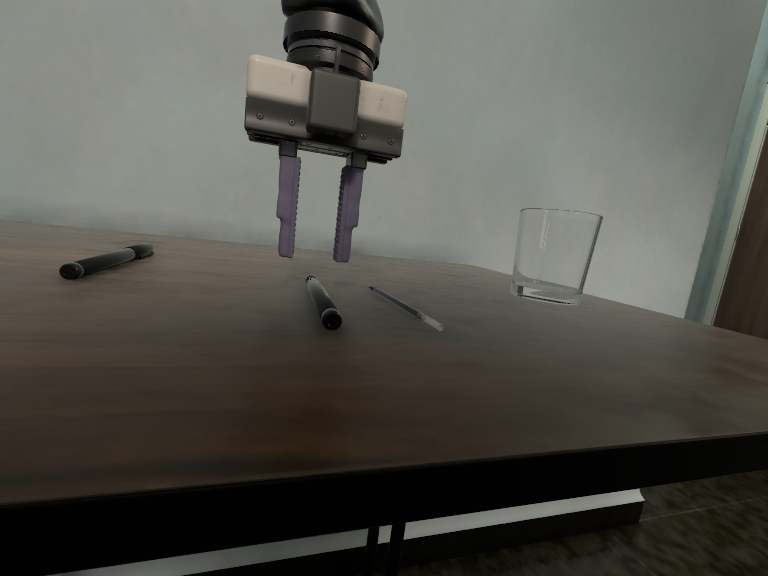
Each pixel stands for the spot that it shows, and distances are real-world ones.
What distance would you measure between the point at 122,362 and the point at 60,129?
63.5 cm

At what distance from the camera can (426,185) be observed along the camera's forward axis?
72.9 cm

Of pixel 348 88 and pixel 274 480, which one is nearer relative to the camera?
pixel 274 480

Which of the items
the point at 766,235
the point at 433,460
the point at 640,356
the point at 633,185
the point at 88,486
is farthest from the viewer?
the point at 766,235

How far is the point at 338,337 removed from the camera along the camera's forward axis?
0.177m

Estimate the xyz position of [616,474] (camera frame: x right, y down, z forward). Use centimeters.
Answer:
(7.0, 5.6, 11.0)

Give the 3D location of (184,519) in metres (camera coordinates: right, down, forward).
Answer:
(-0.040, 0.047, 0.073)

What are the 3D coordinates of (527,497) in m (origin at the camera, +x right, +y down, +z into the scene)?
(0.040, 0.058, 0.100)

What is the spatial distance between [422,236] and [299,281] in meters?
0.467

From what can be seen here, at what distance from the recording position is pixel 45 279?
219mm

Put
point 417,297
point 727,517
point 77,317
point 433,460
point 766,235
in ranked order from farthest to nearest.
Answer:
1. point 766,235
2. point 727,517
3. point 417,297
4. point 77,317
5. point 433,460

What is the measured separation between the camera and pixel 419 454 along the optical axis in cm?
9.2

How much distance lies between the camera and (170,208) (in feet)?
1.987

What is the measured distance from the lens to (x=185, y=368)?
0.124 m

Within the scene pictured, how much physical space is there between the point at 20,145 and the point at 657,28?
124.3 cm

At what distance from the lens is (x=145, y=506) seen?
2.76 inches

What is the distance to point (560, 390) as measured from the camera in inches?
5.69

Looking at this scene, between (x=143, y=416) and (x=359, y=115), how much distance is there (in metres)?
0.232

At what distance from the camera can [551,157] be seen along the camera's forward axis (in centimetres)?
80.2

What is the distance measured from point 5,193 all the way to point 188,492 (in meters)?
0.724

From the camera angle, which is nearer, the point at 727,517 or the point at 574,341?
the point at 574,341

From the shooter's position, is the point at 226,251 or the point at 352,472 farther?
the point at 226,251

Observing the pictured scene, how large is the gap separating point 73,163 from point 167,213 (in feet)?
0.464
